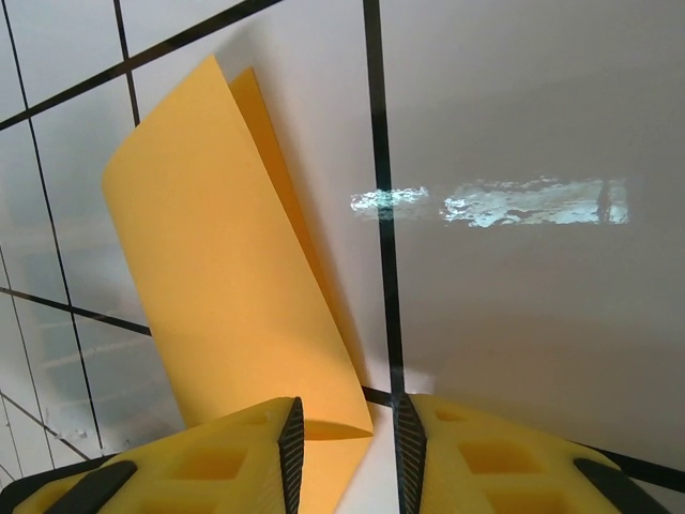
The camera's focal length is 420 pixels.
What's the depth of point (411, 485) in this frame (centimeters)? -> about 9.0 centimeters
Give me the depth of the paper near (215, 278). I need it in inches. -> about 5.4 inches
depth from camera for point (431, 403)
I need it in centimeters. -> about 8.3 centimeters
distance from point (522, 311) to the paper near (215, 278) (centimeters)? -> about 9.4 centimeters
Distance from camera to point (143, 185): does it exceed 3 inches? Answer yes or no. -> yes
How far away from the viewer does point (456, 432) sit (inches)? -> about 2.8 inches
